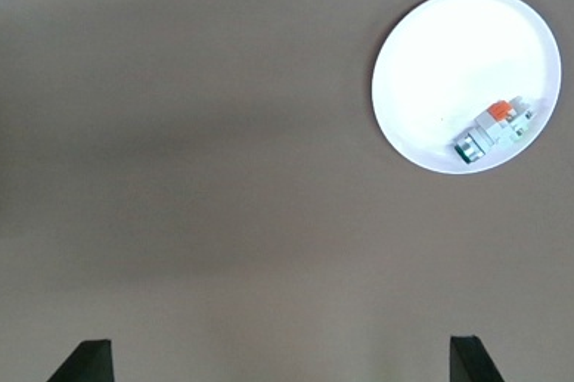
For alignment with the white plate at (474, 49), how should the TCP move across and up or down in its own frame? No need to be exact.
Move 17 cm right and 10 cm up.
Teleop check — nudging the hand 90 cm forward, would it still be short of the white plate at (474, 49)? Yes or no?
no
